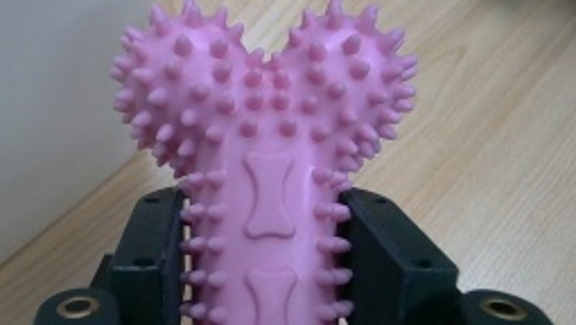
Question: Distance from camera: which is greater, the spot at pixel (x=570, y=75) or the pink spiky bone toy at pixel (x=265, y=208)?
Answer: The spot at pixel (x=570, y=75)

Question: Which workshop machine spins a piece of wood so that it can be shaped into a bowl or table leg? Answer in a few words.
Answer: A wood lathe

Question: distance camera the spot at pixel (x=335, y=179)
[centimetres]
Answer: 8.2 cm

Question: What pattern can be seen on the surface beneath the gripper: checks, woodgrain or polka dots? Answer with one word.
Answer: Woodgrain

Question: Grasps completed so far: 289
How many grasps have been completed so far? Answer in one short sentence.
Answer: So far, 289 grasps have been completed.

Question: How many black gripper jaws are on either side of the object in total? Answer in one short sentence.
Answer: There are two black gripper jaws.

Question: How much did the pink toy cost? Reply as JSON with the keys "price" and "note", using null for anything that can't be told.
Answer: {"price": null, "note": "The photo doesn't show what the toy cost."}

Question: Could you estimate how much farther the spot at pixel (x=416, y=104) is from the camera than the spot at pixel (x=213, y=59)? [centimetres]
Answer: 18.9 cm

